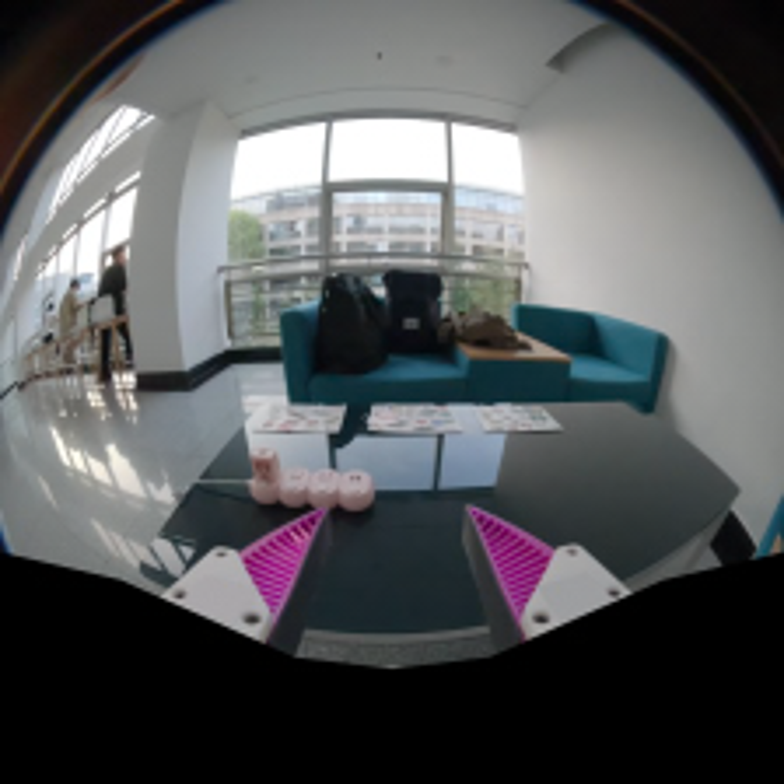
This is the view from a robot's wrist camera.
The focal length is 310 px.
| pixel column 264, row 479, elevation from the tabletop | 4 cm. |
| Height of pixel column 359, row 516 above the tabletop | 0 cm. |
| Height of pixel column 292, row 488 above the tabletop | 4 cm. |
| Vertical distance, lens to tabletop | 32 cm. |
